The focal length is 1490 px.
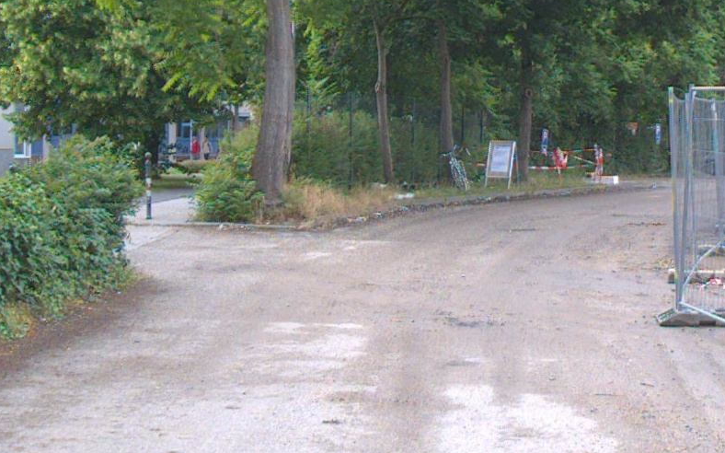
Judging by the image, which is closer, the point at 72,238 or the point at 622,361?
the point at 622,361

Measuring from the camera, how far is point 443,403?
8.87 metres

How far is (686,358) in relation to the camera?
10.8 metres

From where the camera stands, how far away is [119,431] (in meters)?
7.84

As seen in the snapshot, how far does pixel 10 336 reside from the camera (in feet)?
36.0

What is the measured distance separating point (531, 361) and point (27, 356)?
136 inches

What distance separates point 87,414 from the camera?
8.27 meters

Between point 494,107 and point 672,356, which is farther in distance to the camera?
point 494,107

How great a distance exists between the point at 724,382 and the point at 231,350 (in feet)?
11.3

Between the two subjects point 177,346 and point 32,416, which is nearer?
point 32,416

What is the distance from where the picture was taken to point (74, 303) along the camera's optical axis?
43.0ft

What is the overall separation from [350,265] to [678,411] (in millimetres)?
9059

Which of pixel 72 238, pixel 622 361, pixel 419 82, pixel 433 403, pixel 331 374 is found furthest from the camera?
pixel 419 82

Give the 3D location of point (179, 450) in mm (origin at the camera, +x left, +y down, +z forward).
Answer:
(896, 1045, 7452)

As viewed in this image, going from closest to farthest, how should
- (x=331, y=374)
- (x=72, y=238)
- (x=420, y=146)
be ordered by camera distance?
(x=331, y=374) → (x=72, y=238) → (x=420, y=146)

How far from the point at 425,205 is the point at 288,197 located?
16.7 feet

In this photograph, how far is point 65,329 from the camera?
1153 cm

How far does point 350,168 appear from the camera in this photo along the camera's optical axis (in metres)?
29.6

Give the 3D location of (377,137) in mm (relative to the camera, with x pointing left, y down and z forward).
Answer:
(-330, -1828, 32042)

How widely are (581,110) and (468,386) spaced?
149 ft

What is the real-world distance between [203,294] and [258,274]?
202 cm

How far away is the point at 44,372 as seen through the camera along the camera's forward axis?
9540mm

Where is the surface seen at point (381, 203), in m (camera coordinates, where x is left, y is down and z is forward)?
(-0.35, -0.41, 27.69)
